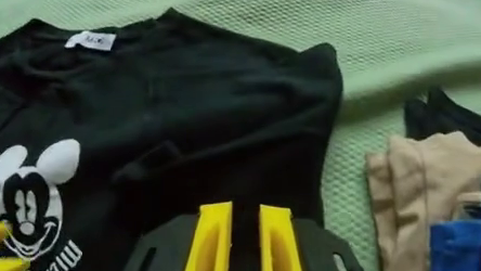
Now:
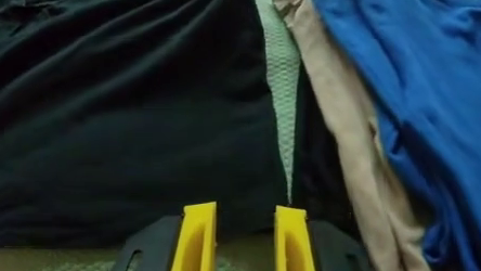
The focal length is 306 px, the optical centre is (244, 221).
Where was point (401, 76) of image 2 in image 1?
out of view
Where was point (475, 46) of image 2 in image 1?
out of view
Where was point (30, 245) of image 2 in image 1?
out of view
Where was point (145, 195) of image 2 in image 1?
out of view
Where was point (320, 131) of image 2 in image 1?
out of view
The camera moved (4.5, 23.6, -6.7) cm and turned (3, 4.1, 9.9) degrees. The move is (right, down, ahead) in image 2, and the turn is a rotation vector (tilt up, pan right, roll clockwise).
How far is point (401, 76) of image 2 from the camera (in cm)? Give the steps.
Same point in image 1: out of view, so can't triangulate
Depth by eye ≈ 20.0 cm
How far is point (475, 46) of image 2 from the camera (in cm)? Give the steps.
Same point in image 1: out of view, so can't triangulate
Depth by eye ≈ 26.0 cm
